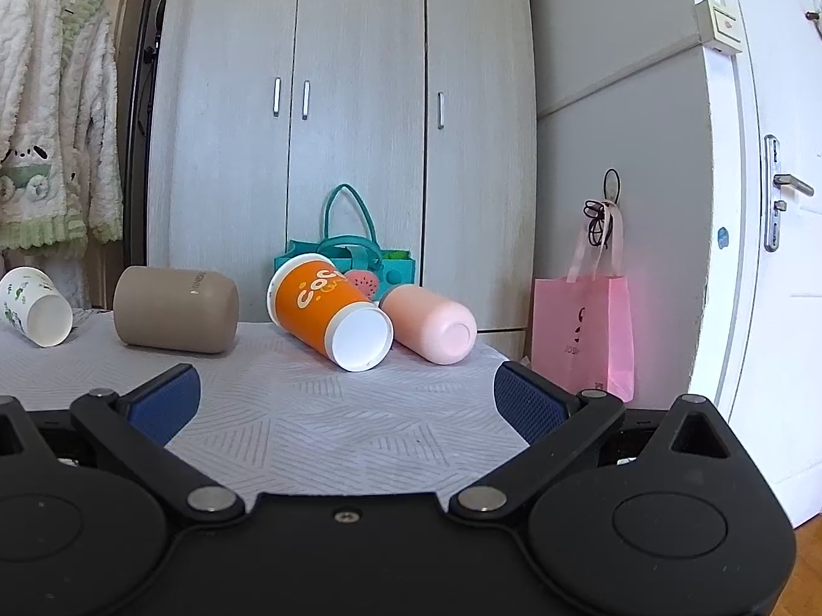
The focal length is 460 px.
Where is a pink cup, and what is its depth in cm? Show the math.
Pixel: (429, 323)
Opposite edges: (414, 352), (439, 295)
Span in the image = sqrt((439 - 414)^2 + (352 - 295)^2) = 62 px
True span ≈ 5.8 cm
Distance from the camera = focal length * true span / span in the image = 460 * 5.8 / 62 = 43.0 cm
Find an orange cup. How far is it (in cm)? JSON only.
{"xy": [328, 320], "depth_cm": 39.0}
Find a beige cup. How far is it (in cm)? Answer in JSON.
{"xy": [176, 308], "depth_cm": 37.9}
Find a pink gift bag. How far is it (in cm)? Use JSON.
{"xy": [582, 327], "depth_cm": 89.7}
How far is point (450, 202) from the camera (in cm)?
120.4
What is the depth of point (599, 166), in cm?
97.5
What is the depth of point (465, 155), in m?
1.199
